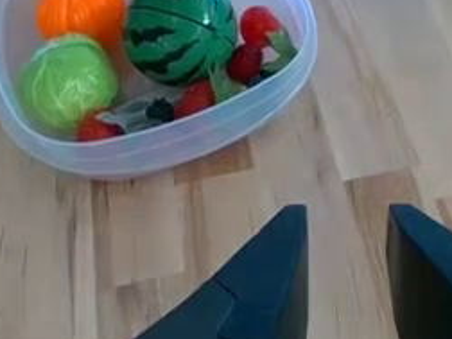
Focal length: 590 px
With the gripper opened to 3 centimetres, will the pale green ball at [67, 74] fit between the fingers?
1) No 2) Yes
1) No
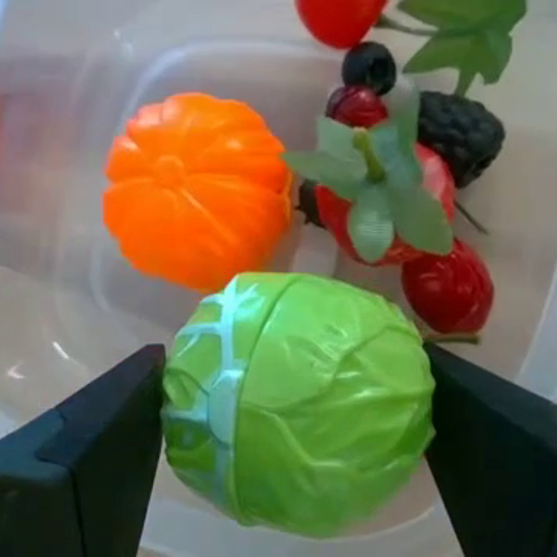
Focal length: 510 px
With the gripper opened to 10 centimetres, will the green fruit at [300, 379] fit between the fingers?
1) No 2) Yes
2) Yes
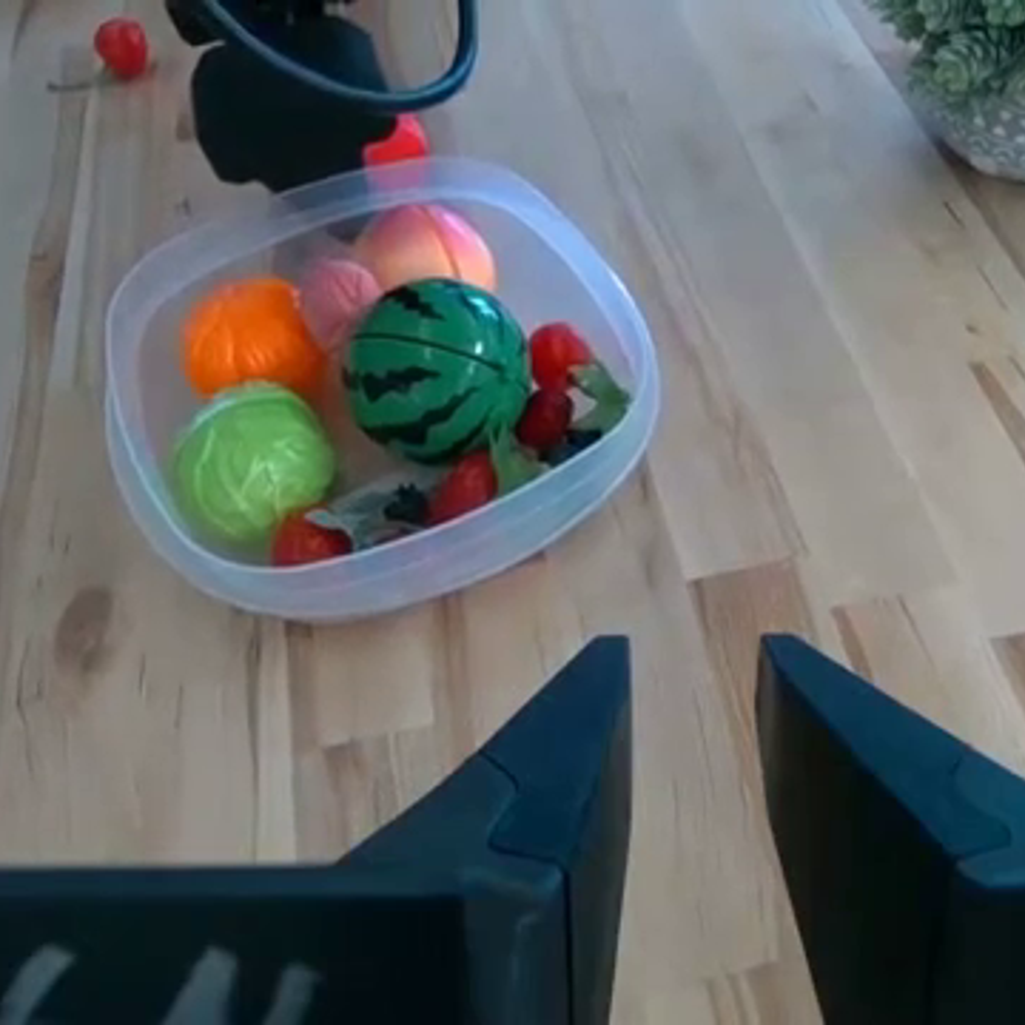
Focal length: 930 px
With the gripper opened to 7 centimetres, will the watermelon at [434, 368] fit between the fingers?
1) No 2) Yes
2) Yes
